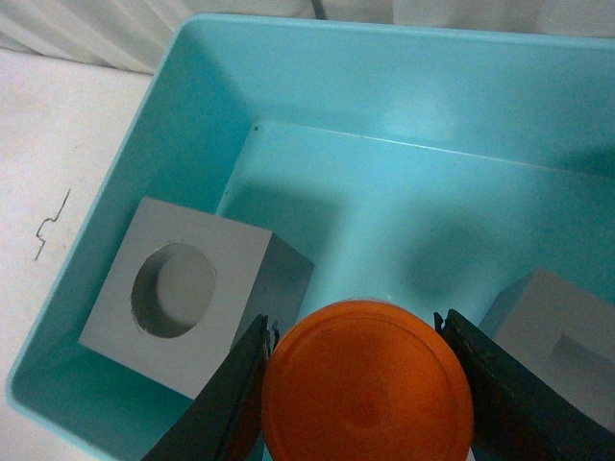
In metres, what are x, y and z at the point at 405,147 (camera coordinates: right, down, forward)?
(0.070, -0.063, 0.275)

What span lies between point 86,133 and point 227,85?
194 mm

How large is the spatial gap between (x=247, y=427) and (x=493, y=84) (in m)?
0.20

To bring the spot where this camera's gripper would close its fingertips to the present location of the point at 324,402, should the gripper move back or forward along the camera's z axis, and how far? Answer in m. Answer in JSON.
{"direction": "back", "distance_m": 0.019}

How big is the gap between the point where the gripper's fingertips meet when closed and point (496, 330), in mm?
96

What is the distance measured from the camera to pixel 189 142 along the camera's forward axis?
0.831ft

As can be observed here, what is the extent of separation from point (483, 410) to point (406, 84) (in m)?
0.18

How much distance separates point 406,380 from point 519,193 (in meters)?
0.21

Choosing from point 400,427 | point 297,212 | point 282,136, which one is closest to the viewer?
point 400,427

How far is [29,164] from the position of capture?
0.39 metres

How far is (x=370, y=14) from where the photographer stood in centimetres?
19.9

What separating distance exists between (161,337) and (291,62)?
0.17 m

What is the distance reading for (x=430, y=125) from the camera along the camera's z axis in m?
0.24

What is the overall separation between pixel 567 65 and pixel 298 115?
172 mm

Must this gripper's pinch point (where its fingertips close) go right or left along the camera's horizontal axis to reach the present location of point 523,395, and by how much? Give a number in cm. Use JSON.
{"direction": "right", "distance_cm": 3.1}

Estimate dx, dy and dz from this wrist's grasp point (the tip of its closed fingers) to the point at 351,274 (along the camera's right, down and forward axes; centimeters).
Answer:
(2.1, 0.4, 15.9)

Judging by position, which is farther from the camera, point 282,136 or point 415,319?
point 282,136

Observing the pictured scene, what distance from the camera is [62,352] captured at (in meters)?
0.21

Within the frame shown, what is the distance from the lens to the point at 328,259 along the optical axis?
0.27 meters

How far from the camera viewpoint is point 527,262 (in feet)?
0.76

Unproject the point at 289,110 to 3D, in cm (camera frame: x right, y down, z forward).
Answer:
(-1.4, -9.3, 28.6)

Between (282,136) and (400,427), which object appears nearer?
(400,427)

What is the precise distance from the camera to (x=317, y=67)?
22.6cm

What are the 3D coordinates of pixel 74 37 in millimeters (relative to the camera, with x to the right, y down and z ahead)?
(-206, -174, 334)

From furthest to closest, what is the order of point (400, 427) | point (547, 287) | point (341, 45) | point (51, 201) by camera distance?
point (51, 201) → point (341, 45) → point (547, 287) → point (400, 427)

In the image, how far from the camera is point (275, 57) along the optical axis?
230mm

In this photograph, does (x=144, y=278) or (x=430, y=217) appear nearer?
(x=144, y=278)
